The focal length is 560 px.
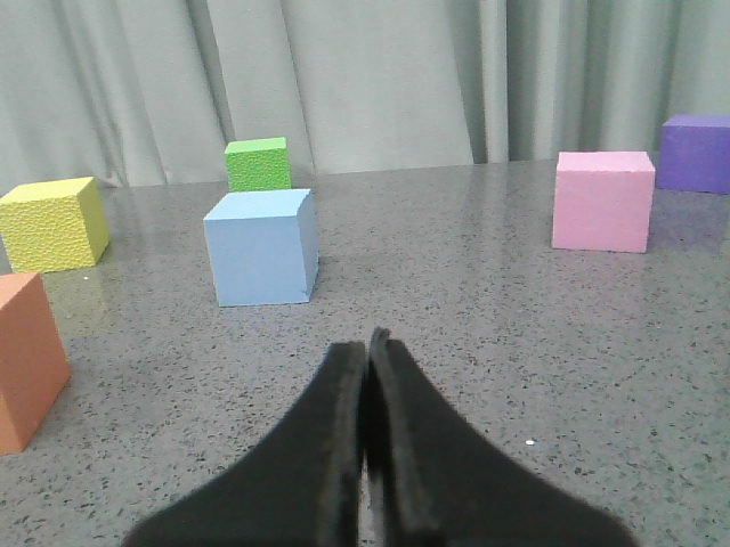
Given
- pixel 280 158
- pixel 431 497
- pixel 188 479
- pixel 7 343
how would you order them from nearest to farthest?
1. pixel 431 497
2. pixel 188 479
3. pixel 7 343
4. pixel 280 158

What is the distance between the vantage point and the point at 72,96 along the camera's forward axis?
666 mm

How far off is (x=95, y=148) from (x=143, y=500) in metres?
0.577

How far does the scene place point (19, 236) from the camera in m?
0.436

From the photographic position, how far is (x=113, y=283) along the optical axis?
0.424 metres

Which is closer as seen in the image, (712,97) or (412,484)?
(412,484)

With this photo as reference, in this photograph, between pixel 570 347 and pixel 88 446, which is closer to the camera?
pixel 88 446

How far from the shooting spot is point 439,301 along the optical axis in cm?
35.2

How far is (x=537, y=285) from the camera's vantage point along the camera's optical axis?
36.3 cm

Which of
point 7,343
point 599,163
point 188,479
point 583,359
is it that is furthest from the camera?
point 599,163

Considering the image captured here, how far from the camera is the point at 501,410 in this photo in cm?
25.0

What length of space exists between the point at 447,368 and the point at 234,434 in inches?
4.23

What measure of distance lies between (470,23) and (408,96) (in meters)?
0.107

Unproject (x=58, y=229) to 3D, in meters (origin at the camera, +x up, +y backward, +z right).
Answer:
(0.015, -0.441, -0.240)

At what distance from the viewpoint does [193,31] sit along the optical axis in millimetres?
639

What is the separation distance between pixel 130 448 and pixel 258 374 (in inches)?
2.71

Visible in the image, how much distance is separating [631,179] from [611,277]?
0.231 ft

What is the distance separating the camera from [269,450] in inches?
2.94

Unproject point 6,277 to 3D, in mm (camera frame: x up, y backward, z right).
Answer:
(-14, -275, -176)

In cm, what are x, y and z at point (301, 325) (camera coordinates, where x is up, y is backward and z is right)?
(-4.7, -33.8, -3.9)

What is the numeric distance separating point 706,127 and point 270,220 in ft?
1.312

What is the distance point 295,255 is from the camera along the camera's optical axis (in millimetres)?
352

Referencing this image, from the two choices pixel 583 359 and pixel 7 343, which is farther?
pixel 583 359
